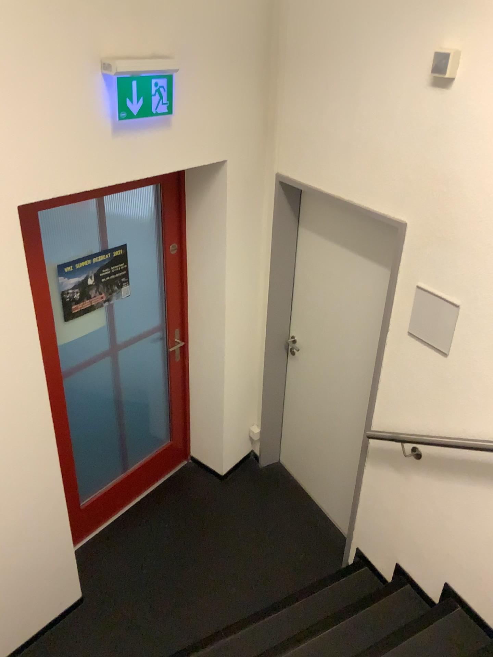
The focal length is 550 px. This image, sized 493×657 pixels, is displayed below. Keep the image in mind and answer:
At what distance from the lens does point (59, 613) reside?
2760 millimetres

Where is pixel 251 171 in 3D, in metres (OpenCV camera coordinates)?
(0.03, -0.80, 2.92)

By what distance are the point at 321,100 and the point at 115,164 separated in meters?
0.98

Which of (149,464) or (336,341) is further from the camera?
(149,464)

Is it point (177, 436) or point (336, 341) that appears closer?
point (336, 341)

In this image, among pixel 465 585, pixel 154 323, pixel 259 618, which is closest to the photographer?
pixel 465 585

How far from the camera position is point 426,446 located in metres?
2.35

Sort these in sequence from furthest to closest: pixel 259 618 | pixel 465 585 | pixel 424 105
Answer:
pixel 259 618 → pixel 465 585 → pixel 424 105

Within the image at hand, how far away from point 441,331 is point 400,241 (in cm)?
40

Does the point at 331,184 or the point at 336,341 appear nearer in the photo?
the point at 331,184

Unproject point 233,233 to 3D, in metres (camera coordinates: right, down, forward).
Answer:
(-0.06, -0.48, 3.00)

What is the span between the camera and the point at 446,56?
185 centimetres

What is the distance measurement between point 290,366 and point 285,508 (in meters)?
0.90

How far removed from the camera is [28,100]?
1.80 metres

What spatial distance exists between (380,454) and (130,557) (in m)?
1.56

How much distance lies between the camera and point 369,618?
2463mm

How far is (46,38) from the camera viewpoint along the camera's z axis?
5.88 feet

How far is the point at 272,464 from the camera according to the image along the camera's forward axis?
3824 millimetres

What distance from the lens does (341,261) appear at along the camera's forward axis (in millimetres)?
2824

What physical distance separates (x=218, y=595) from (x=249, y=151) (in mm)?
2351

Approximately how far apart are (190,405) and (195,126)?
1.83 m

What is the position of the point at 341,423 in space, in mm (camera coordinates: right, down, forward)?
(550, 586, 3137)

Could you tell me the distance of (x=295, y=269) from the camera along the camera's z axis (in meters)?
3.19
